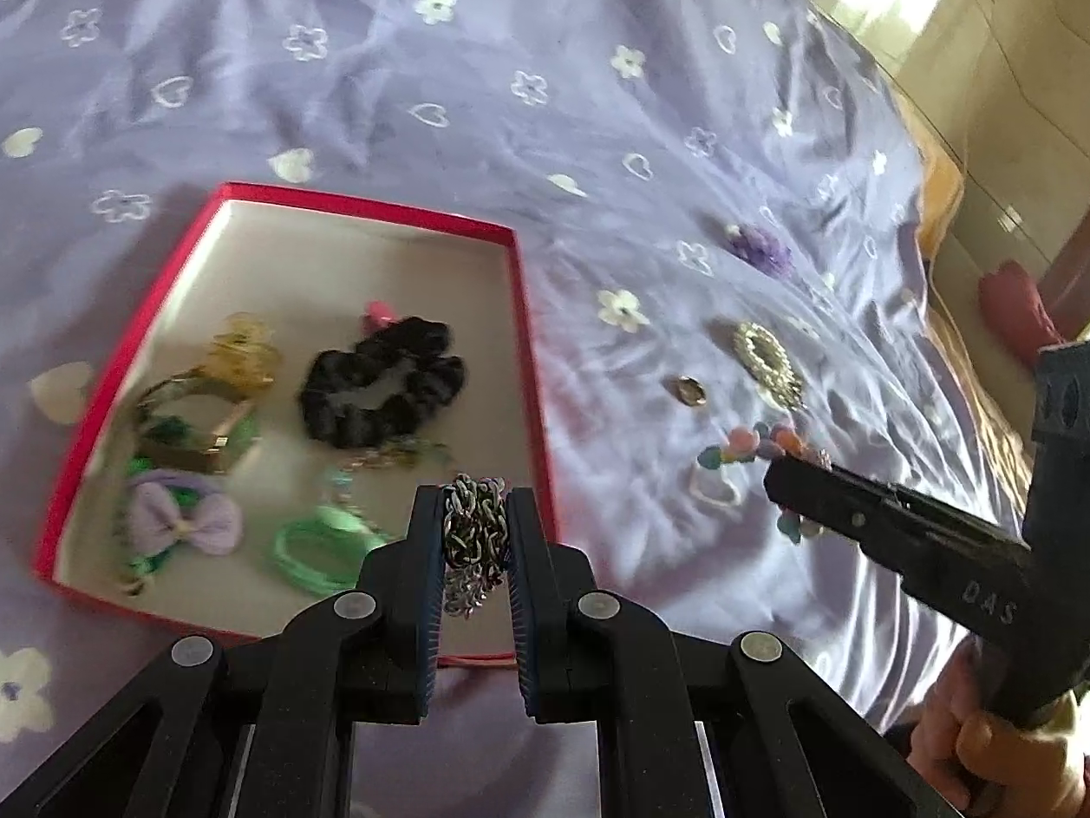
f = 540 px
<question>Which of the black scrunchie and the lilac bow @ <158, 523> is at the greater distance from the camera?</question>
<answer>The black scrunchie</answer>
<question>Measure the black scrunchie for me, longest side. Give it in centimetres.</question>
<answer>8.4 cm</answer>
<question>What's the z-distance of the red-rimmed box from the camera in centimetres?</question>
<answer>33.3 cm</answer>
